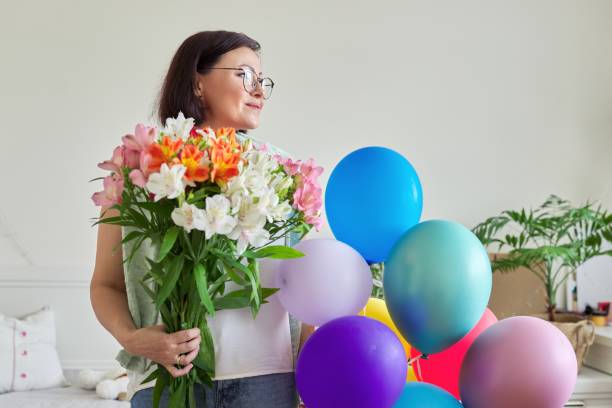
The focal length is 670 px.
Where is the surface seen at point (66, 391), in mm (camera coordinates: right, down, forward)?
(-1047, 820, 2938)

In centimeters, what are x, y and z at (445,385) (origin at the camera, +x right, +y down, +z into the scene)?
(29, 38, 139)

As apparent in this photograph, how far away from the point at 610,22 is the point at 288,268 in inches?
121

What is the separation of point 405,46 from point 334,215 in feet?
7.45

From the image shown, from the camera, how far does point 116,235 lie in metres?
1.21

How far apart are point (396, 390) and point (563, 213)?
2.60 m

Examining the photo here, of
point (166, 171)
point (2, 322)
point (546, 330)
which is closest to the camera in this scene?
point (166, 171)

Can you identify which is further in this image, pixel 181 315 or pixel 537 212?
pixel 537 212

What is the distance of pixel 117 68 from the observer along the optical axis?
330 centimetres

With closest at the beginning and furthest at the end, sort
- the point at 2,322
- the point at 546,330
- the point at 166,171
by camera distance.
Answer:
the point at 166,171 → the point at 546,330 → the point at 2,322

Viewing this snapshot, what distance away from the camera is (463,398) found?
126 centimetres

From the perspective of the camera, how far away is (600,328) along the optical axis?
3223 mm

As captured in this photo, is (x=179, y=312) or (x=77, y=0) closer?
(x=179, y=312)

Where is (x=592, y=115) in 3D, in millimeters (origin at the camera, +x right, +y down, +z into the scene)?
(1515, -468, 3553)

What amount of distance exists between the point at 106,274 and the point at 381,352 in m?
0.52

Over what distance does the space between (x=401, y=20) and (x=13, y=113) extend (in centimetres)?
199

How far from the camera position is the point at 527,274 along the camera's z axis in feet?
11.1

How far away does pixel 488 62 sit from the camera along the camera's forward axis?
3.50 m

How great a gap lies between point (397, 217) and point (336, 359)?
34 centimetres

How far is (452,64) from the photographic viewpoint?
3.48m

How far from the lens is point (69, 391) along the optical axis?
2.93 metres

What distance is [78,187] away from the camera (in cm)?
328
